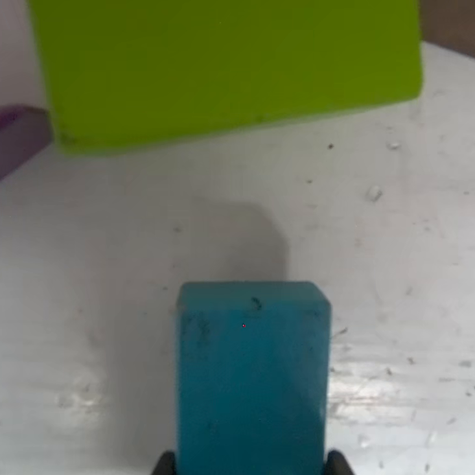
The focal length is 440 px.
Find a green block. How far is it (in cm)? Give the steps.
Pixel: (218, 25)
Edges: (38, 50), (417, 1)
Apparent span = √((417 − 38)² + (50 − 1)²) = 382 px
True span ≈ 6.0 cm
Distance = focal length × true span ÷ apparent span = 440 × 6.0 ÷ 382 = 6.9 cm
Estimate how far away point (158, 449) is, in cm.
10.9
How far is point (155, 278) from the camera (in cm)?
10.3
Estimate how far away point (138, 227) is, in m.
0.101
